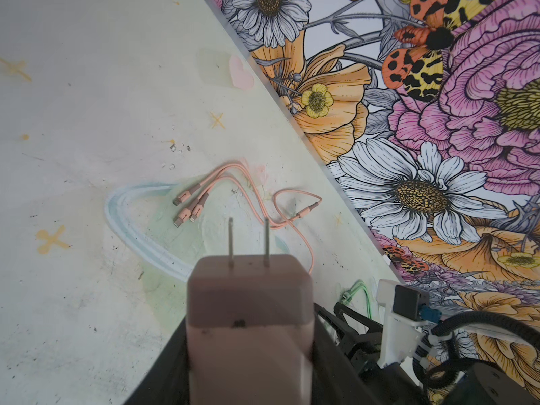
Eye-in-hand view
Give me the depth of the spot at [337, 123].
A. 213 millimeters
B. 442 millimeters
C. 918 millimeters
B
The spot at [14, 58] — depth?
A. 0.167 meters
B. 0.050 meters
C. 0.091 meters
A
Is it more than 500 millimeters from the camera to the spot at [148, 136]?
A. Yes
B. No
B
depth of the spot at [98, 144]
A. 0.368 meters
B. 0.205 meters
B
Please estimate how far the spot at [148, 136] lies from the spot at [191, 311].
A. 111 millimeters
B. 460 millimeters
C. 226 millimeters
C
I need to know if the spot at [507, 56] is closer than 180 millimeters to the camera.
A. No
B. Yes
A
